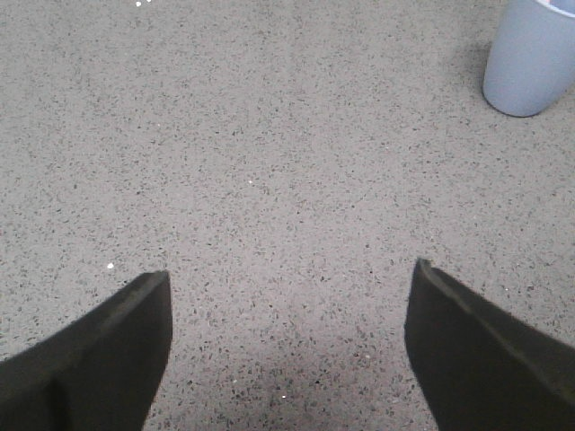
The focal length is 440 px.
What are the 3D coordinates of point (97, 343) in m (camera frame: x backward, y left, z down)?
(-0.077, 0.033, 0.026)

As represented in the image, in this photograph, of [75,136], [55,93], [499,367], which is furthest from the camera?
[55,93]

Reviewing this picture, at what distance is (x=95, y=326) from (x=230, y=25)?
40.5 centimetres

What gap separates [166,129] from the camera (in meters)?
0.366

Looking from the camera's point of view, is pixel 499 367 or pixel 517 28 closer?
pixel 499 367

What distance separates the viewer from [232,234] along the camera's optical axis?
315mm

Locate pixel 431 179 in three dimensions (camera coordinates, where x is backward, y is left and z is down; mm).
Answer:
(-341, -111, -13)

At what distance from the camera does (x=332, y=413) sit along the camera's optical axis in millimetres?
254

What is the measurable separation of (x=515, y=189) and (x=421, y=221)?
0.260ft

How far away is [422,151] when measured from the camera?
1.164 ft

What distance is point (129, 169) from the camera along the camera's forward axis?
0.344 meters

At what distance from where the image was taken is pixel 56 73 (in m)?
0.401

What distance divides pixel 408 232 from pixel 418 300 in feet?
0.707

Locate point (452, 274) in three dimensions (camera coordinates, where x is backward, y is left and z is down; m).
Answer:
(-0.299, -0.111, 0.053)

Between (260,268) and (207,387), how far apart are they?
80mm

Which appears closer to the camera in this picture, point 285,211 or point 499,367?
point 499,367

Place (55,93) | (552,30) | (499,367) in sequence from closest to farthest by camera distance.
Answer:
(499,367) < (552,30) < (55,93)

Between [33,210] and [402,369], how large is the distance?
0.910 feet

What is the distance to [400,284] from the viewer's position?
0.296 meters

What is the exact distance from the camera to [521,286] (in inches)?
11.61

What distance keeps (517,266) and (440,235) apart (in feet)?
0.175

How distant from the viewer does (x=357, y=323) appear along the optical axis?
0.281m

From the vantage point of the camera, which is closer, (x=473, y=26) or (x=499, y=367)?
(x=499, y=367)
